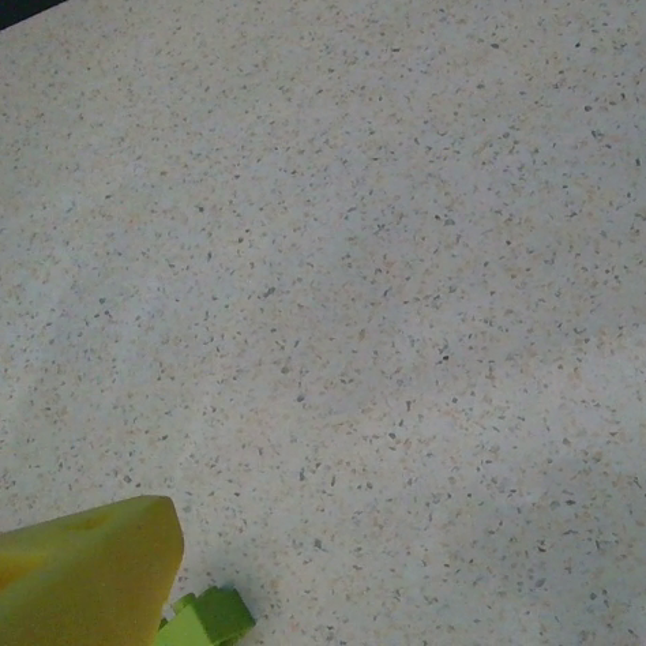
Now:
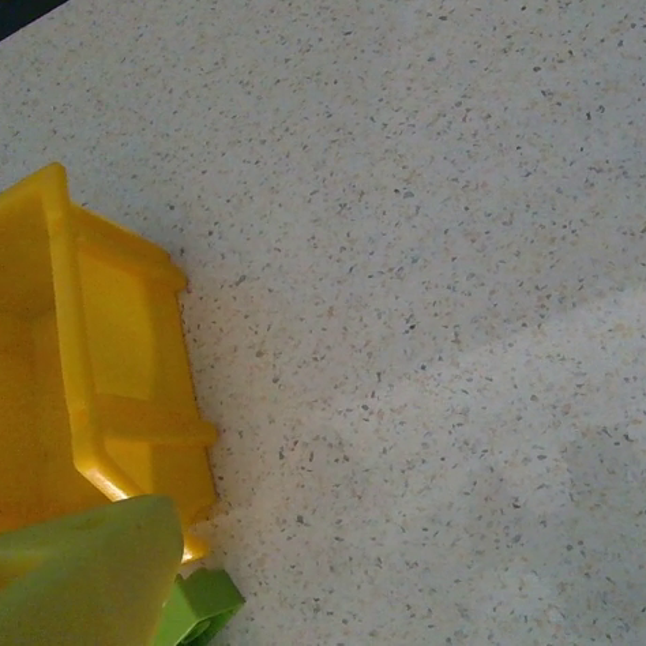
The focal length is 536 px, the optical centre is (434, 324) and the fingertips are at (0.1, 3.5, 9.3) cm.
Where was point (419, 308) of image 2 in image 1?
[453, 339]
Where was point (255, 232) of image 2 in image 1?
[288, 244]
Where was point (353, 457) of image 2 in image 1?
[377, 485]
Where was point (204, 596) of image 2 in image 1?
[217, 618]
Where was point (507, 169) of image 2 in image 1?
[552, 207]
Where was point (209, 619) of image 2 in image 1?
[221, 643]
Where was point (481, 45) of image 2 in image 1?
[533, 78]
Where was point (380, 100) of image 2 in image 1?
[426, 122]
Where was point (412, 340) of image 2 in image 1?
[444, 371]
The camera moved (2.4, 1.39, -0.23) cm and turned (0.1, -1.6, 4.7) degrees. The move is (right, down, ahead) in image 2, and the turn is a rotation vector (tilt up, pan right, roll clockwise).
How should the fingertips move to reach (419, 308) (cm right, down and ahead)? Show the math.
Match in image 1: (453, 339)
Lens distortion: small
With the camera's turn undone = (453, 339) rotated by (-0.1, 1.6, -4.7) degrees = (469, 338)
Shift in x = 469 - 419 = 50 px
Pixels from centre = 469 - 434 = 35 px
Depth = (focal length * move right - pixels from centre * move ahead) / shift = (536 * 2.4 - 35 * (-0.23)) / 50 = (1286.4 - (-8.05)) / 50 = 1294.45 / 50 = 25.9 cm
Right of the camera = (x - centre x) * depth / focal length = (419 - 434) * 25.9 / 536 = -0.7 cm
Down from the camera = (y - centre y) * depth / focal length = (308 - 324) * 25.9 / 536 = -0.8 cm
Offset = (right, down, depth) - fingertips = (-0.7, -0.8, 25.9) - (0.1, 3.5, 9.3) = (-0.8, -4.3, 16.6) cm
Would closing now pinch that exact spot? no
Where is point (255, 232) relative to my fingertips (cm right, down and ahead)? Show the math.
Match in image 1: (288, 244)
Lens distortion: small
With the camera's turn undone = (288, 244) rotated by (-0.1, 1.6, -4.7) degrees = (298, 257)
Shift in x = 298 - 255 = 43 px
Pixels from centre = 298 - 434 = -136 px
Depth = (focal length * move right - pixels from centre * move ahead) / shift = (536 * 2.4 - (-136) * (-0.23)) / 43 = (1286.4 - 31.28) / 43 = 1255.12 / 43 = 29.2 cm
Right of the camera = (x - centre x) * depth / focal length = (255 - 434) * 29.2 / 536 = -9.8 cm
Down from the camera = (y - centre y) * depth / focal length = (232 - 324) * 29.2 / 536 = -5.0 cm
Offset = (right, down, depth) - fingertips = (-9.8, -5.0, 29.2) - (0.1, 3.5, 9.3) = (-9.9, -8.5, 19.9) cm
Would closing now pinch that exact spot? no
